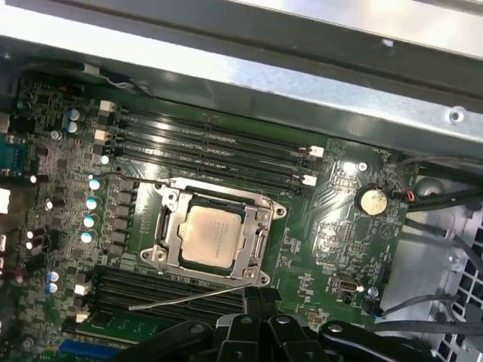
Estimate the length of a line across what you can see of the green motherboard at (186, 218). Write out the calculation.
True size ~ 29.7 cm
Edge pixels: (26, 218), (404, 218)
Apparent size = 404 - 26 = 378 px
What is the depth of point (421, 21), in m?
0.236
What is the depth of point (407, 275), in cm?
25.3
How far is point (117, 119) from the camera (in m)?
0.211
